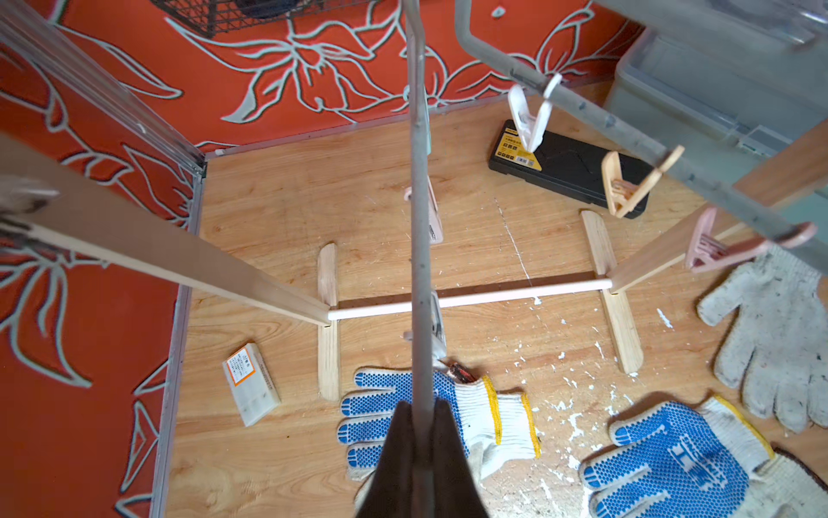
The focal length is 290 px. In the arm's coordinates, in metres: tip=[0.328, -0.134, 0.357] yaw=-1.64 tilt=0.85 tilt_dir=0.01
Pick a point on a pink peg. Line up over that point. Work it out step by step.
Pink peg: at (716, 251)
Spot straight below the gripper: (439, 382)
Gap right in the picture ≈ 0.204 m
Gap up in the picture ≈ 0.087 m
Picture right, in the arm's axes = (cos(yaw), sin(yaw)) = (cos(-1.64), sin(-1.64)) = (-0.069, -0.998)
Picture up, in the arm's axes = (-sin(yaw), cos(yaw)) = (0.998, -0.069)
Move = gap right × picture right + gap up × picture up = 0.204 × (-0.069, -0.998) + 0.087 × (0.998, -0.069) = (0.073, -0.210) m
New position = tip + move = (0.328, -0.134) + (0.073, -0.210) = (0.401, -0.344) m
Distance to move = √(0.073² + (-0.210)²) = 0.222 m
Already lined up (within 0.02 m)? 0.222 ≥ 0.02, so no
